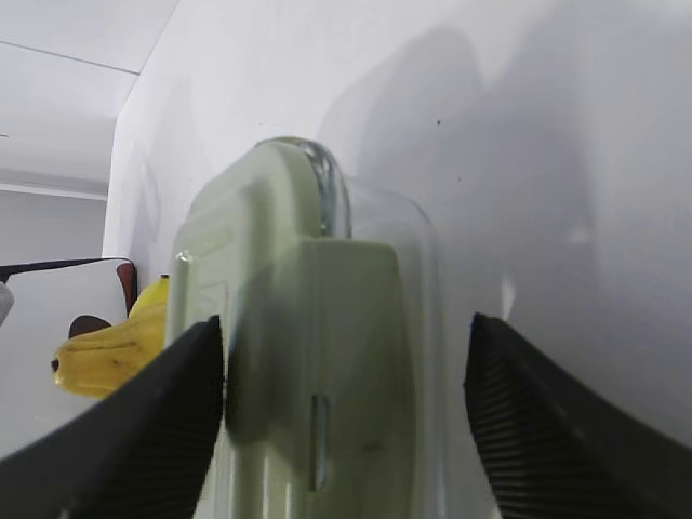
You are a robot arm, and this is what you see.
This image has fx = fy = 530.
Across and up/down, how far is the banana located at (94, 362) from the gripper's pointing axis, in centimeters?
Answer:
left 12 centimeters, down 9 centimeters
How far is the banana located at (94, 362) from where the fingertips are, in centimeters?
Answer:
19 centimeters
